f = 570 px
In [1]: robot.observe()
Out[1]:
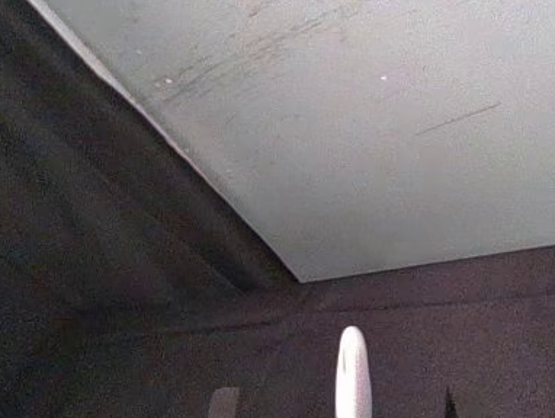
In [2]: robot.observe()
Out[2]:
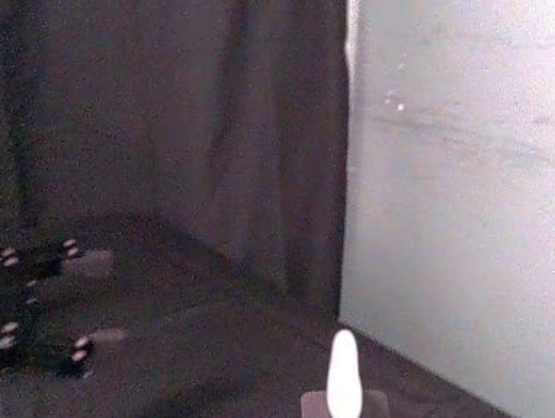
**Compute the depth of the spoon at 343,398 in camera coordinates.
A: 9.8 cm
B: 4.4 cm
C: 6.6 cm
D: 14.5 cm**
D

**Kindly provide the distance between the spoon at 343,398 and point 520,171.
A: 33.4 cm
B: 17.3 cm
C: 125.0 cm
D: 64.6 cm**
D

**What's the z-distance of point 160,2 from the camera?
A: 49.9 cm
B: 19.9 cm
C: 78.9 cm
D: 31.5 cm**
C

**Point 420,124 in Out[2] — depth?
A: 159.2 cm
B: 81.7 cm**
B

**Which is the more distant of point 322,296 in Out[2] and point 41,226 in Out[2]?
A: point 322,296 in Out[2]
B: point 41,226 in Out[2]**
A

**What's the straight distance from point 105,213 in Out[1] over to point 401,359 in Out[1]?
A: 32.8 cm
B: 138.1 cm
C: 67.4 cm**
C

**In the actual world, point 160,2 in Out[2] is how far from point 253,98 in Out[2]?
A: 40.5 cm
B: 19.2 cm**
B

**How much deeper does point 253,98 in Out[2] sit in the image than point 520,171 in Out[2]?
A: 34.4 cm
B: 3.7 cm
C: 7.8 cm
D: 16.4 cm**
D

